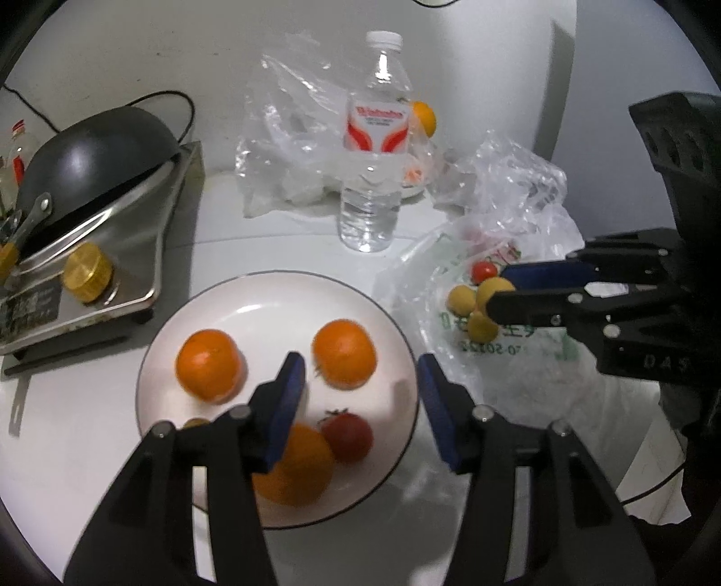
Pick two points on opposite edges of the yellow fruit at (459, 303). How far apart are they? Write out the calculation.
Physical span ≈ 2.6 cm
Edge pixels: (454, 314), (468, 287)
Apparent span = √((468 − 454)² + (314 − 287)²) = 30 px
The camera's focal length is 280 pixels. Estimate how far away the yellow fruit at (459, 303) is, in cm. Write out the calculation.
Depth = focal length × physical span / apparent span = 280 × 2.6 / 30 = 24.3 cm
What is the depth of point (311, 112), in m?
0.244
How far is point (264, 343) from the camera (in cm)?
18.9
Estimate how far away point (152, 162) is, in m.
0.242
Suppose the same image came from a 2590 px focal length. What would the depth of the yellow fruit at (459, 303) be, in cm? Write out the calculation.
Depth = focal length × physical span / apparent span = 2590 × 2.6 / 30 = 224.5 cm
